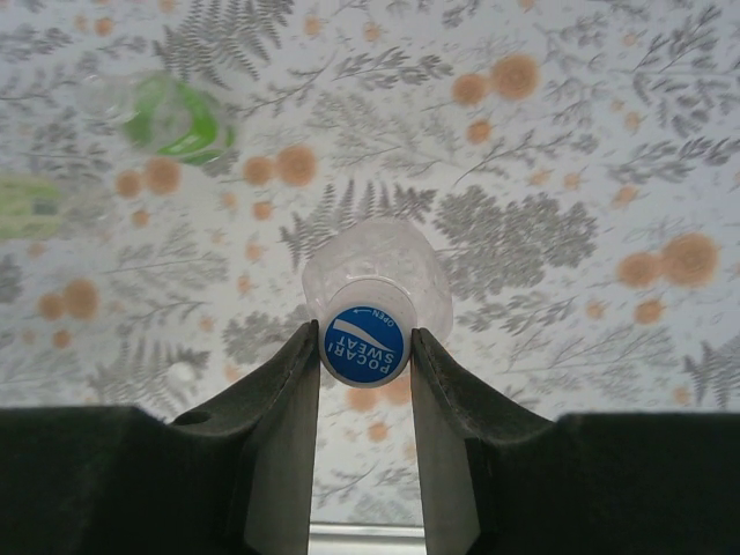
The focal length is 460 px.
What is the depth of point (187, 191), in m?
0.468
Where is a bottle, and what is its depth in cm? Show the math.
Pixel: (168, 118)
Endpoints: (139, 148), (174, 78)
Size in pixels = sqrt((174 - 139)**2 + (148 - 78)**2) = 78 px
Real size ~ 6.2 cm
Depth = focal length * real size / size in pixels = 460 * 6.2 / 78 = 36.6 cm
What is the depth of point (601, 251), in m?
0.404
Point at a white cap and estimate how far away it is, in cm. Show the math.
Pixel: (368, 323)
Endpoints: (319, 333), (411, 333)
Size in pixels = 411 - 319 = 92 px
Real size ~ 2.8 cm
Depth = focal length * real size / size in pixels = 460 * 2.8 / 92 = 14.0 cm
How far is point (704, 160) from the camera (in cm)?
38.2
